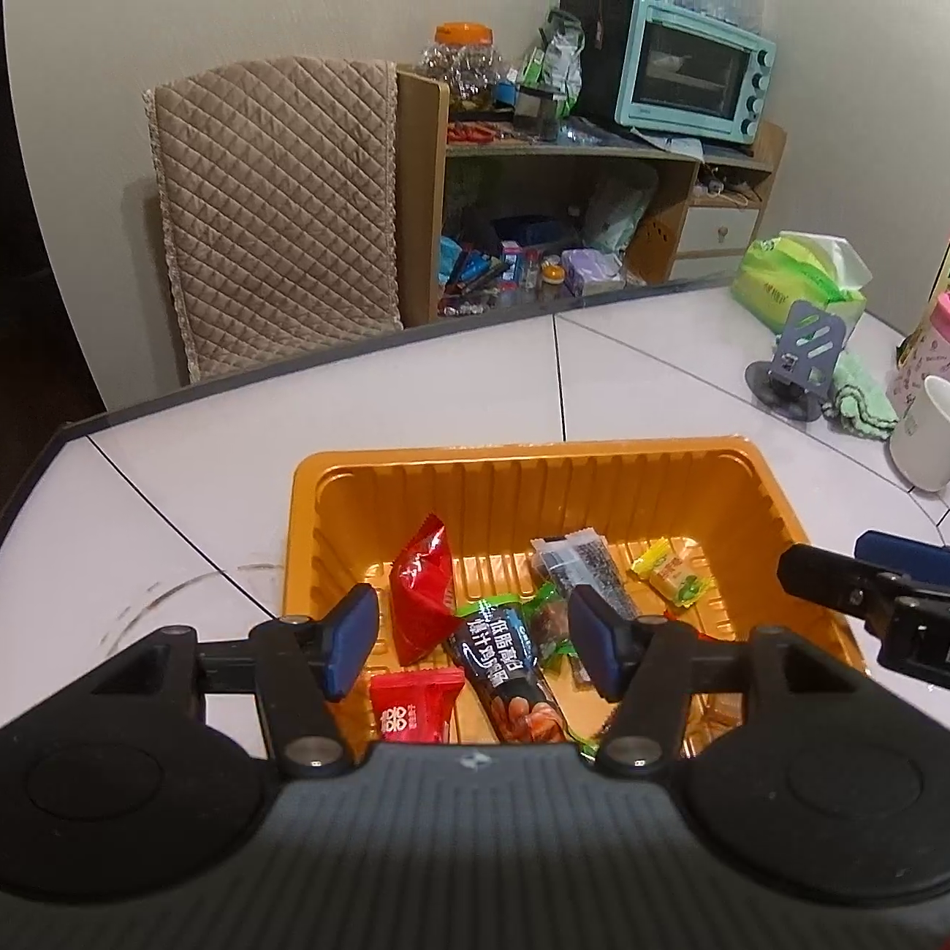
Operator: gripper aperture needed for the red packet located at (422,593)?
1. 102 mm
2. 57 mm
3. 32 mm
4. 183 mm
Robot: 3
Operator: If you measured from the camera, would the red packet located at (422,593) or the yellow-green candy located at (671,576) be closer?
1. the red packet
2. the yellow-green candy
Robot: 1
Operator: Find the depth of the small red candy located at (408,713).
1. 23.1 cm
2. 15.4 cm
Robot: 1
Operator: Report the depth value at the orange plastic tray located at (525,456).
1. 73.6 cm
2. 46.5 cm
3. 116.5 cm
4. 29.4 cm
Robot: 4
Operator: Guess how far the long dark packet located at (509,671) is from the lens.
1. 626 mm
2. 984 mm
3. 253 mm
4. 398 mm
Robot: 3
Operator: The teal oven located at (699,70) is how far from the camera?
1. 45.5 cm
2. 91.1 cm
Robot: 2
